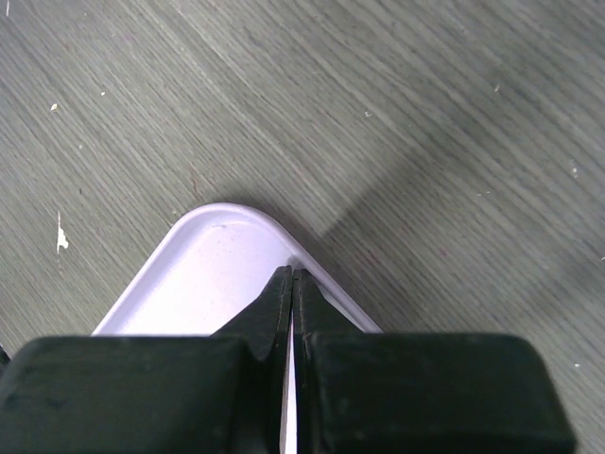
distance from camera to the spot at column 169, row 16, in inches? 6.2 in.
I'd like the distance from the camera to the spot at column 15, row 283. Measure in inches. 8.7 in.
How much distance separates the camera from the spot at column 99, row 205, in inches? 7.4 in.
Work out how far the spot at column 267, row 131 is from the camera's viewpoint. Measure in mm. 150 mm.
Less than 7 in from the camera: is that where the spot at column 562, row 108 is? Yep.
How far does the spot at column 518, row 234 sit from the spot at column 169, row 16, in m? 0.163 m.
